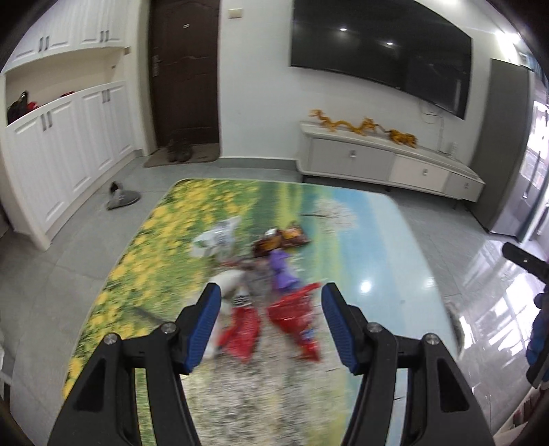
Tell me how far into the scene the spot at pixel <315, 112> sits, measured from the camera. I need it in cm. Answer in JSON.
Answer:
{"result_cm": 118.3}
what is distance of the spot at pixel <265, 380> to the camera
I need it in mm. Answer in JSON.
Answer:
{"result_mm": 195}
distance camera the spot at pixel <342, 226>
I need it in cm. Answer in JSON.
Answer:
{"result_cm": 40.5}
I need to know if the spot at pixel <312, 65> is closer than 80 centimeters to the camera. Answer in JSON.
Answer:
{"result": false}
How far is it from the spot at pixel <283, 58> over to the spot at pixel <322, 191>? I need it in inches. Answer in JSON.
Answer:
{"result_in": 47.6}
